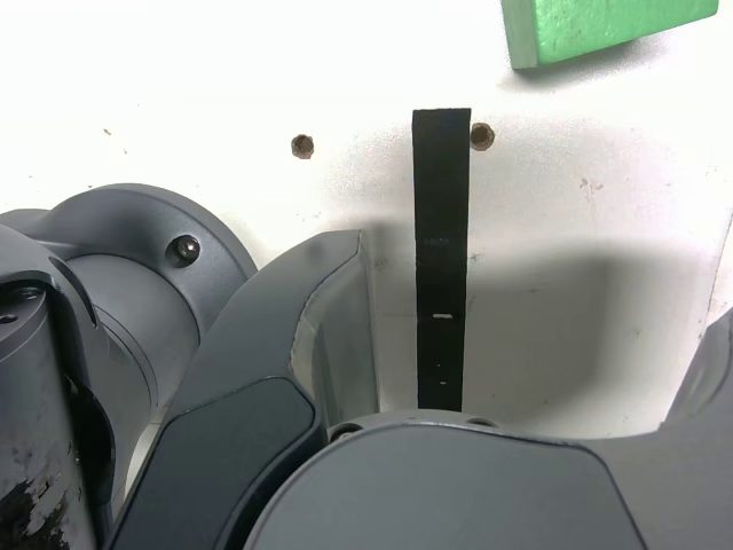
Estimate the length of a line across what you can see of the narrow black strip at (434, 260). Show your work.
Actual size ≈ 2.0 cm
Endpoints: (416, 260), (466, 260)
Size in the image = 466 - 416 = 50 px
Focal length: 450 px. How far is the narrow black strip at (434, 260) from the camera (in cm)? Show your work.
Depth = focal length * actual size / size in the image = 450 * 2.0 / 50 = 18.0 cm
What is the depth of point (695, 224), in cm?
15.8
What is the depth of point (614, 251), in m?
0.166
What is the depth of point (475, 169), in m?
0.160
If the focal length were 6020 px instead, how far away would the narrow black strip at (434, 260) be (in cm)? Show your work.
Depth = focal length * actual size / size in the image = 6020 * 2.0 / 50 = 240.8 cm
